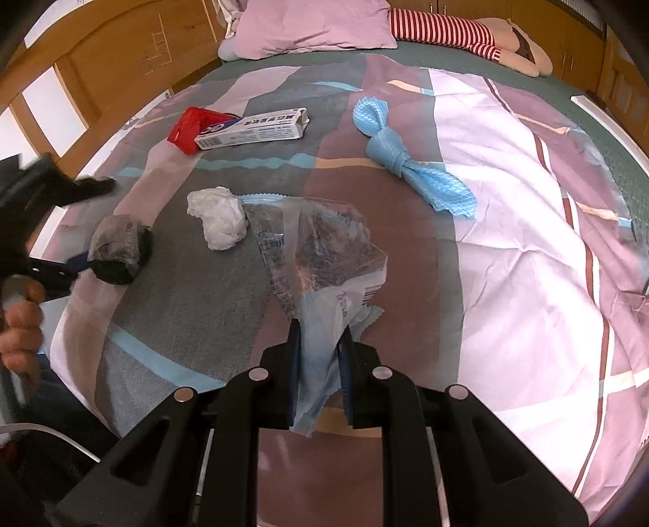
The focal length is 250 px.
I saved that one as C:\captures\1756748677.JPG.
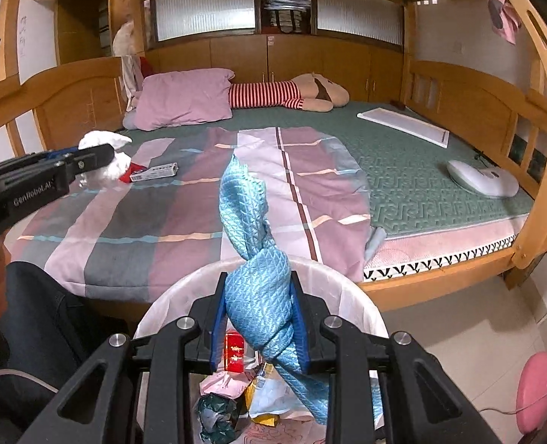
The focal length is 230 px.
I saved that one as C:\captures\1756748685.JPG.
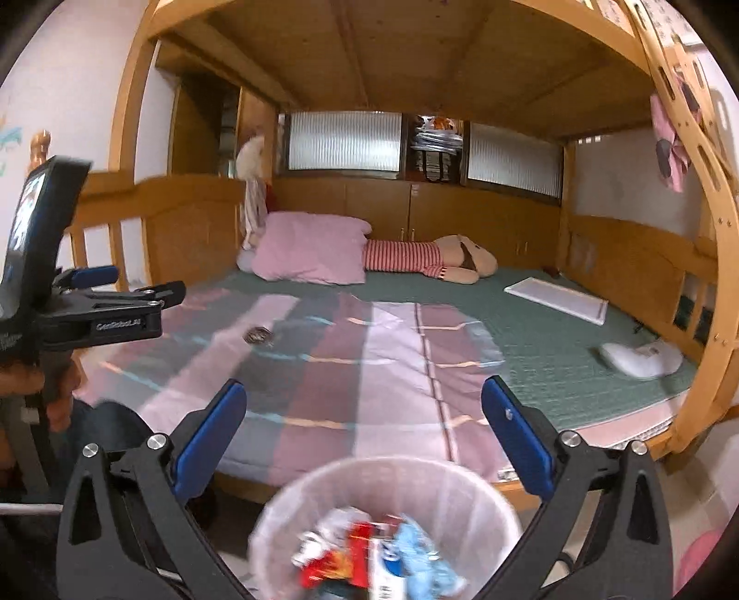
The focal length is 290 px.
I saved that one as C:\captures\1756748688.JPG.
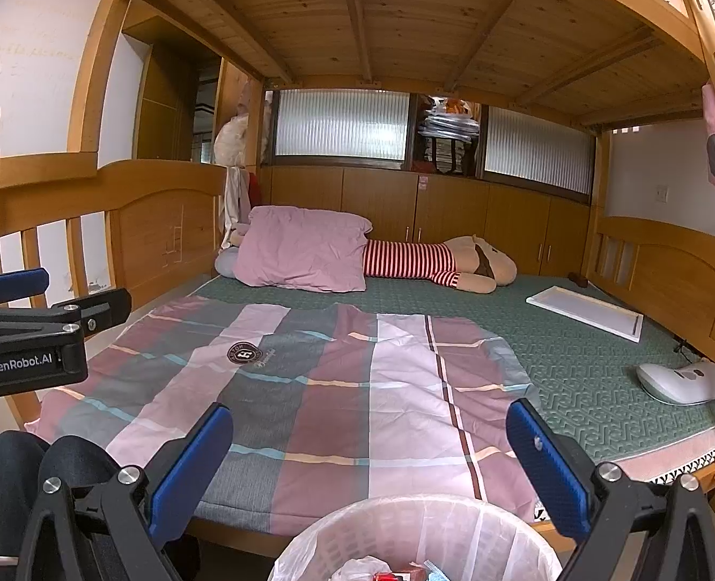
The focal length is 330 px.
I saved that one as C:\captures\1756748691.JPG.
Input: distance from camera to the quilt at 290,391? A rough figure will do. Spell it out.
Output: Five hundred eighty millimetres.
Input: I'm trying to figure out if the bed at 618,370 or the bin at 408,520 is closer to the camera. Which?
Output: The bin.
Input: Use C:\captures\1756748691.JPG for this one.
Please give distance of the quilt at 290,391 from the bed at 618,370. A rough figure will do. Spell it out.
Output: Eight hundred thirty-five millimetres.
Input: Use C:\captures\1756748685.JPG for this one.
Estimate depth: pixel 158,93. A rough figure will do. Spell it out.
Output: Nine hundred forty-eight millimetres.
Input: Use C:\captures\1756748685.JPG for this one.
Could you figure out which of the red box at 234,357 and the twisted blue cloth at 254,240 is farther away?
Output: The red box.
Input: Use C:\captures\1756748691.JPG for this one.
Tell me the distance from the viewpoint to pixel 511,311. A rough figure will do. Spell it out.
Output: One thousand seventy-two millimetres.
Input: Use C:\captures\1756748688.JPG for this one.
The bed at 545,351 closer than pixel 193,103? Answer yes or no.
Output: Yes.
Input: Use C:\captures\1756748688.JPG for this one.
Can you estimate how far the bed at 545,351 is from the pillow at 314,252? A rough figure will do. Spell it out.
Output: Nine hundred sixty-eight millimetres.
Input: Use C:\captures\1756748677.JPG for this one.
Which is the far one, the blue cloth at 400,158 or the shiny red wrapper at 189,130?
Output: The shiny red wrapper.
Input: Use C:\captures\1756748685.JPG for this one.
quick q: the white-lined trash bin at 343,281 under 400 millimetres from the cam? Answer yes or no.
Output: Yes.
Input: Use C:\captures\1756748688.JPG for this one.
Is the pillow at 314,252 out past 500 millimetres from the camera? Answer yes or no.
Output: Yes.
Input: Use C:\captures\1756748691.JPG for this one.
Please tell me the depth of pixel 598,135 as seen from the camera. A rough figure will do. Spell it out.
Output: One thousand three hundred eighty-nine millimetres.
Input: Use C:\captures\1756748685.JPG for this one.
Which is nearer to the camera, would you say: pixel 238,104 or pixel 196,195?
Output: Pixel 196,195.
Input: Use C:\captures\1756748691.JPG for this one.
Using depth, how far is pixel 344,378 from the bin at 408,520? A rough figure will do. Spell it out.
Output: Three hundred forty-six millimetres.
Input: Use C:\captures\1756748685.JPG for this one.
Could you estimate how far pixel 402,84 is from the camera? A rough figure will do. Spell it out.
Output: One thousand three hundred eighty-two millimetres.
